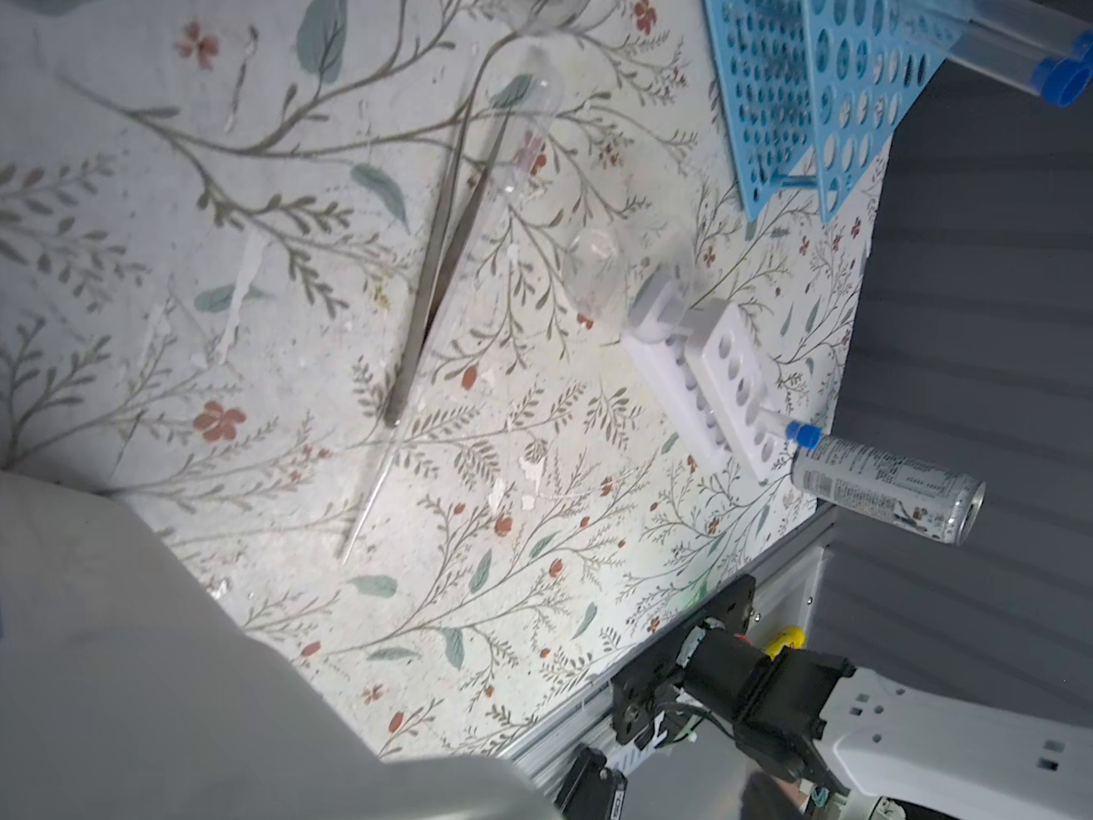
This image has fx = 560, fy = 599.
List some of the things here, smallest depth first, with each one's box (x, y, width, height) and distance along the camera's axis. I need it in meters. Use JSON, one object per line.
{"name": "metal tweezers", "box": [383, 111, 129, 316], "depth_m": 0.227}
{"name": "clear tube with blue cap", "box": [903, 11, 189, 97], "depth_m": 0.253}
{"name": "clear tube with blue cap", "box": [755, 408, 69, 42], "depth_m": 0.329}

